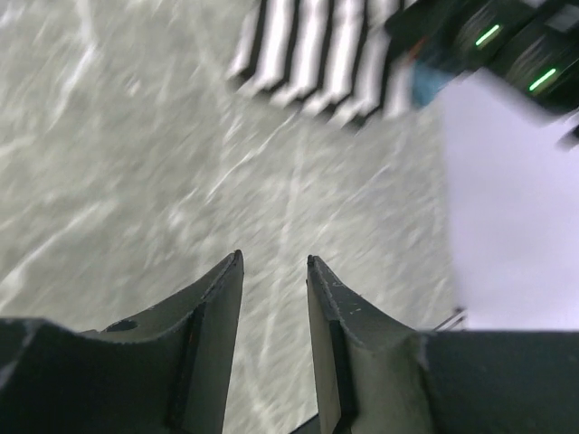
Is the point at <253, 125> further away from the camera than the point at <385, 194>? no
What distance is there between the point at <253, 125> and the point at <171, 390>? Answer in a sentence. The estimated distance from the point at <171, 390> to the point at <253, 125> is 14.8 in.
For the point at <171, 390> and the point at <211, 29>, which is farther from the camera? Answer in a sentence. Depth comparison of the point at <171, 390> and the point at <211, 29>: the farther is the point at <211, 29>.
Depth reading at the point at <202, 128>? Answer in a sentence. The point at <202, 128> has a depth from the camera of 14.5 in.
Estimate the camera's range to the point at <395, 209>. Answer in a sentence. The distance from the camera to the point at <395, 209> comes out to 23.8 in.
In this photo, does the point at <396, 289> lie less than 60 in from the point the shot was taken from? yes
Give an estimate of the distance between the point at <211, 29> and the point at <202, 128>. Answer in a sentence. The point at <202, 128> lies at a distance from the point at <211, 29> of about 4.3 in.
